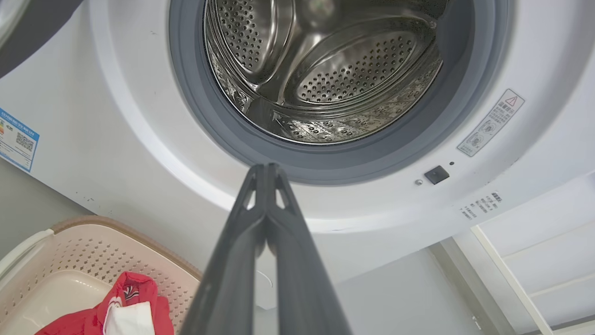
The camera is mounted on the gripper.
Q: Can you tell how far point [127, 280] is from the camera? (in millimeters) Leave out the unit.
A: 386
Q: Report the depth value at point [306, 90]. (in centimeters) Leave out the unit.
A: 72.3
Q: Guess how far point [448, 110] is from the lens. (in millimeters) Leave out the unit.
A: 319
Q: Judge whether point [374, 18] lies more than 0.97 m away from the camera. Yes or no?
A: No.
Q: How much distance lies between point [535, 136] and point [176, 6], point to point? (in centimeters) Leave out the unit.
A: 40.1
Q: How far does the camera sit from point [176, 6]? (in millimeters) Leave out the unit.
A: 270
